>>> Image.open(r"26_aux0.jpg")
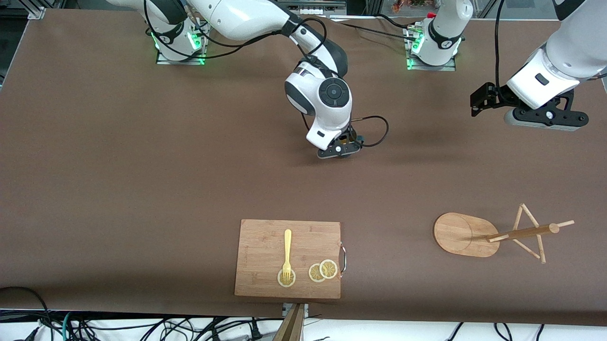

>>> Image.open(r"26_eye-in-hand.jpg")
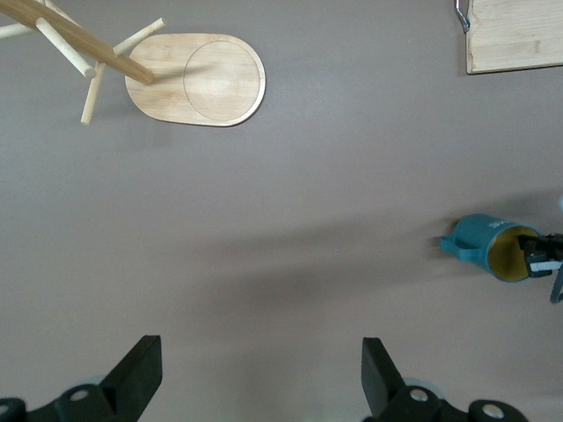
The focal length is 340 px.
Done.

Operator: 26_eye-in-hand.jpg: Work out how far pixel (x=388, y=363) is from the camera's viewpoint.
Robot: 4.9 inches
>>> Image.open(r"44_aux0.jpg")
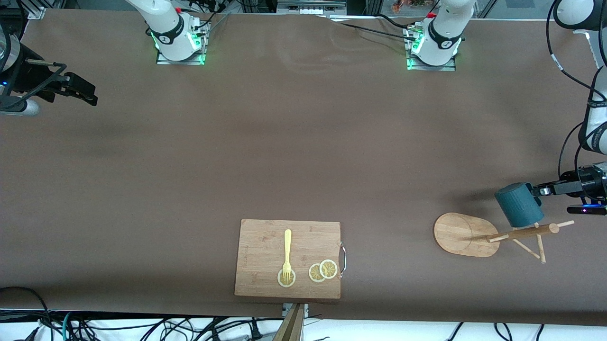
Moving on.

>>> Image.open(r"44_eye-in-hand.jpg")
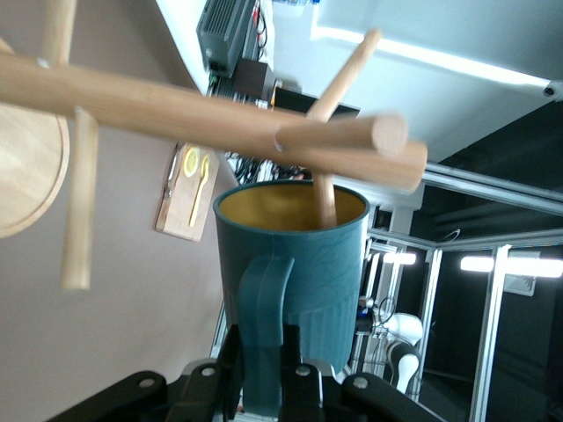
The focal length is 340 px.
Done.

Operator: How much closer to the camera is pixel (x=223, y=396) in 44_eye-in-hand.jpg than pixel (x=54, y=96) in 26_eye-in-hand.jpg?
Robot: 17.2 inches
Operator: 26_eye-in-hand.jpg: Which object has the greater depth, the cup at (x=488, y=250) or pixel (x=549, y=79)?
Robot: pixel (x=549, y=79)
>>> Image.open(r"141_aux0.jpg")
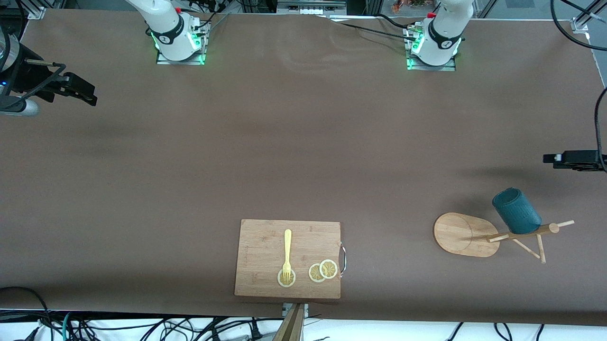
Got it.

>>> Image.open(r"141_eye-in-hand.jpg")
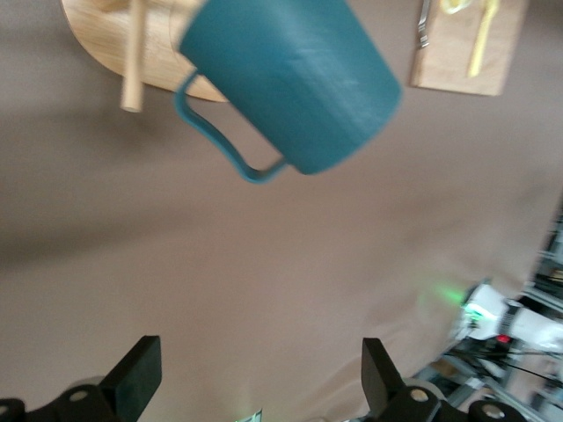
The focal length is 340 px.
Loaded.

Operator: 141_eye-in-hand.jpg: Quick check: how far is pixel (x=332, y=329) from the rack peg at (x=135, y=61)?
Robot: 25.9 inches
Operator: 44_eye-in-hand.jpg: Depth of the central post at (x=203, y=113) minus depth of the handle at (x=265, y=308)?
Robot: 0.9 inches
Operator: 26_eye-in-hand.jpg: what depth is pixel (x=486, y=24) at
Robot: 19.6 inches
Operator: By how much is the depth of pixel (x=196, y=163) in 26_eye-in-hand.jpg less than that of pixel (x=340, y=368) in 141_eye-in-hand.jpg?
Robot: 10.3 inches
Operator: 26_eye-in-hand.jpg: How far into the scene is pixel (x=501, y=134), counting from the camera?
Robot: 21.3 inches
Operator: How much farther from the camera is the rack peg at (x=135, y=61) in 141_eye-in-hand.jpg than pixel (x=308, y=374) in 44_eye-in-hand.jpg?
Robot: 3.7 inches
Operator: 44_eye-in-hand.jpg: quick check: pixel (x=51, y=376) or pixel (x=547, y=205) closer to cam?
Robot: pixel (x=51, y=376)
